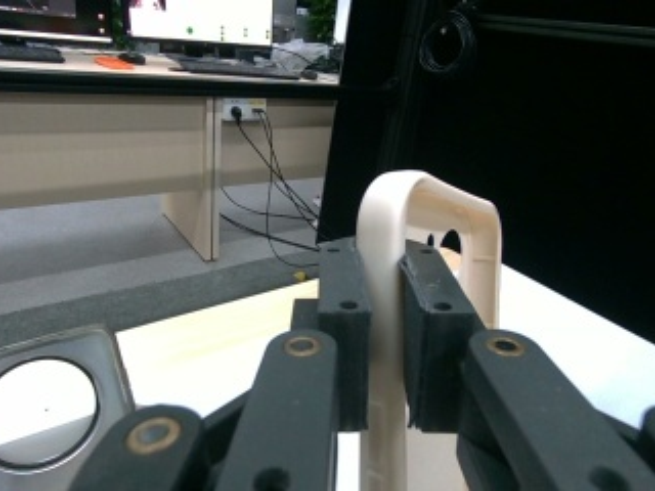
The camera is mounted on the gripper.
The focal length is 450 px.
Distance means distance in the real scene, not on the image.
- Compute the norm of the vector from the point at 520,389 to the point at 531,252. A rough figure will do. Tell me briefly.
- approx 1270 mm
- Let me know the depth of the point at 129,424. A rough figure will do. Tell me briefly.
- It's about 57 mm away.
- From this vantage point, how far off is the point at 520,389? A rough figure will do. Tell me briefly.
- Somewhere near 60 mm.
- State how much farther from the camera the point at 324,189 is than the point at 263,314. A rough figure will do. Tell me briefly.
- I'd say 1073 mm.
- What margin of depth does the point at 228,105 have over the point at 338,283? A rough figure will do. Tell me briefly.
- About 1475 mm further away.
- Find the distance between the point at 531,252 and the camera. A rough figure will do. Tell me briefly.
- Roughly 1211 mm.
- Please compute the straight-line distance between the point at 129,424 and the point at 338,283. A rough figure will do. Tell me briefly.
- 45 mm
